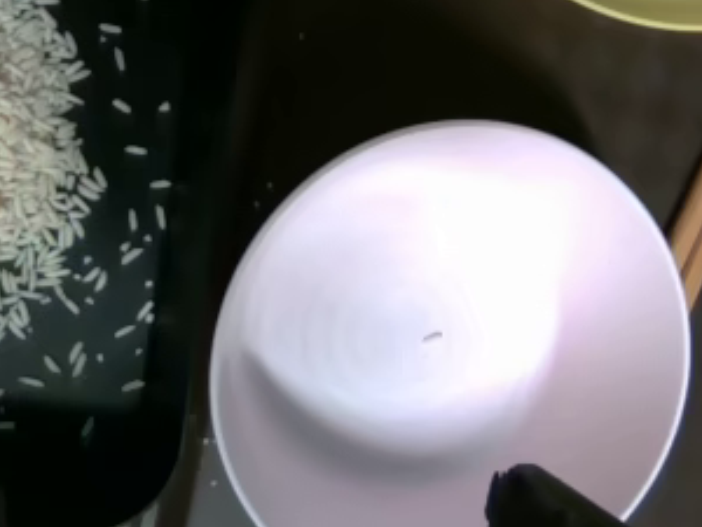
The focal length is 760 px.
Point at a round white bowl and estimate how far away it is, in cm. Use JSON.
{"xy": [452, 329], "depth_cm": 22.6}
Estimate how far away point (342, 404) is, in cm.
22.5
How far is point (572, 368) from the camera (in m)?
0.219
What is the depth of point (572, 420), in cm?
21.5
